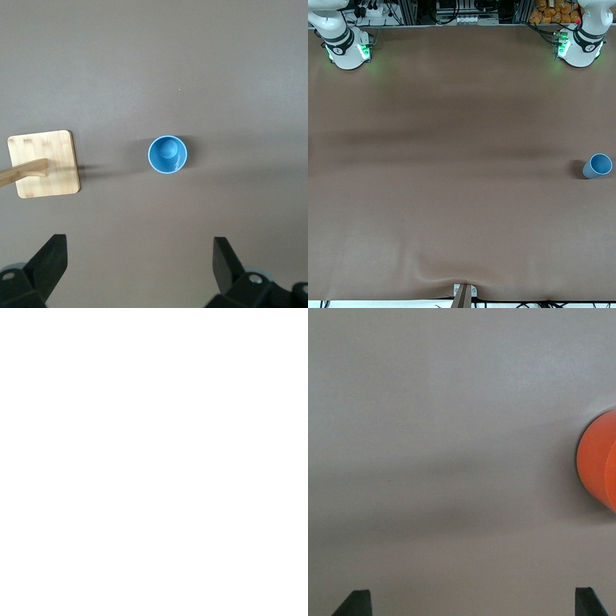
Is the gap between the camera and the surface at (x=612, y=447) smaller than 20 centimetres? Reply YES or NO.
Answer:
NO
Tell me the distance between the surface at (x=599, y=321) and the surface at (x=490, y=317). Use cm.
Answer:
Just about 18.8 centimetres.
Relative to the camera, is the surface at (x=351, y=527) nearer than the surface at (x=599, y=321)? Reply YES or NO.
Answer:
NO
